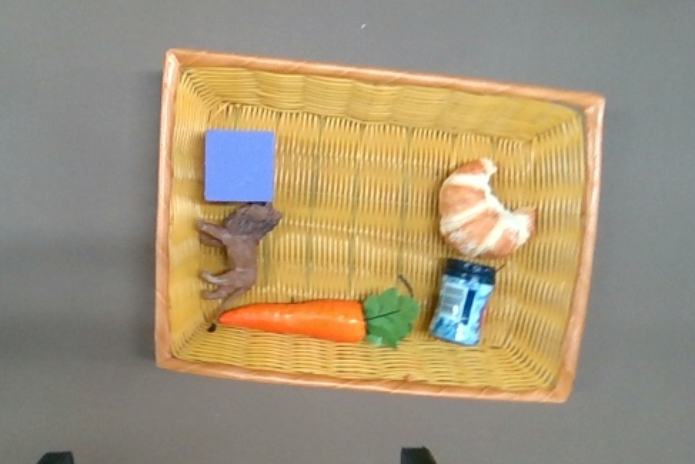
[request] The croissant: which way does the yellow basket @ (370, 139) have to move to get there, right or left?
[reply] right
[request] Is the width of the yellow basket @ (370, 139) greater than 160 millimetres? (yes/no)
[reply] Yes.
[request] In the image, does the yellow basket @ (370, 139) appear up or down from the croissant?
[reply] up
